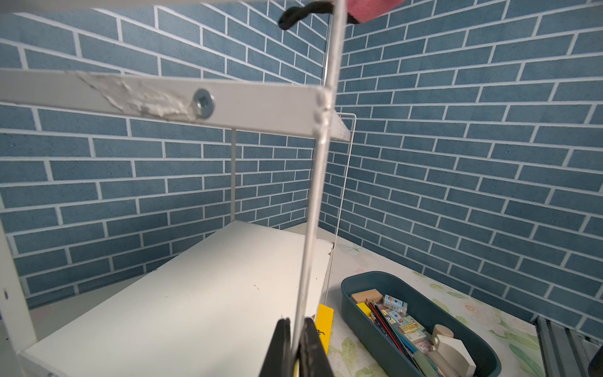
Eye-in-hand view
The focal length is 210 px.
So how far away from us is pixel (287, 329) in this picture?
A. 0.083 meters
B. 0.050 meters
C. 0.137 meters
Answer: A
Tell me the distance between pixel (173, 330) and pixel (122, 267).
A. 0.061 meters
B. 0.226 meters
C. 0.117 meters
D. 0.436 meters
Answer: D
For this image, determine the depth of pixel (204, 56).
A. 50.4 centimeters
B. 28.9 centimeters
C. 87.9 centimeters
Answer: A
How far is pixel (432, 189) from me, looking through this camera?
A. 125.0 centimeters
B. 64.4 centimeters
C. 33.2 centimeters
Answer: B
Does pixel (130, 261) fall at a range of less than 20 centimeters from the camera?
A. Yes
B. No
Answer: B
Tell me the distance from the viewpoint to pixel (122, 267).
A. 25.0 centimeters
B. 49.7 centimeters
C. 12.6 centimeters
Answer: B
